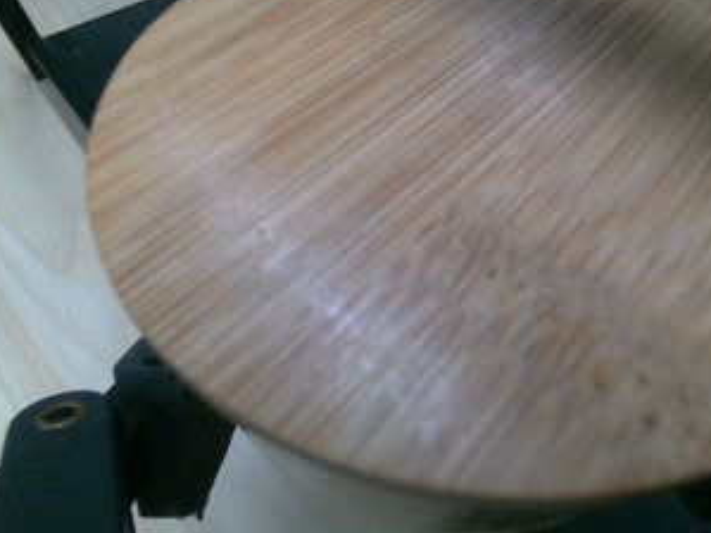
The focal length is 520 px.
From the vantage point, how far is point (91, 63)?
20.4 centimetres

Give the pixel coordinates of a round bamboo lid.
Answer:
(488, 222)

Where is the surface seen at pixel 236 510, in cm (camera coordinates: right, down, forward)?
(-2.9, 5.9, 12.6)

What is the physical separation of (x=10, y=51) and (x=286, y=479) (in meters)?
0.217

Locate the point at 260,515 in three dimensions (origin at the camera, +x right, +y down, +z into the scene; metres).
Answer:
(-0.023, 0.060, 0.125)

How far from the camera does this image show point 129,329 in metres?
0.153

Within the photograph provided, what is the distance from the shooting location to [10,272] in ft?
0.537

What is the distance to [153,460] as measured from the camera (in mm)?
77

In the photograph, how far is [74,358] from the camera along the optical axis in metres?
0.148

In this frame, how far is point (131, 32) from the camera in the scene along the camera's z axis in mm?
213

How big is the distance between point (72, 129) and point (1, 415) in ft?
0.356

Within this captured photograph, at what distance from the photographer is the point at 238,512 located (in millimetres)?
126

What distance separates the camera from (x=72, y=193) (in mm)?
181
